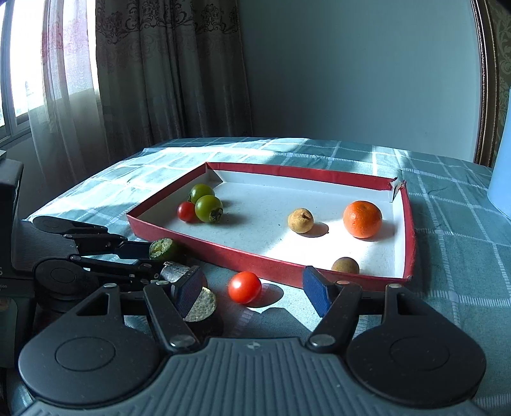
> If the tan round fruit near x=300, y=220 tows the green cucumber stub near x=165, y=249 behind it, which way is the pair heading in the image, right or left?
A: left
B: right
B
> To push the green cucumber stub near x=165, y=249 away from the tan round fruit near x=300, y=220, which side of the green cucumber stub near x=165, y=249 does my hand go on, right or left, from the camera's view?
A: left
B: right
B
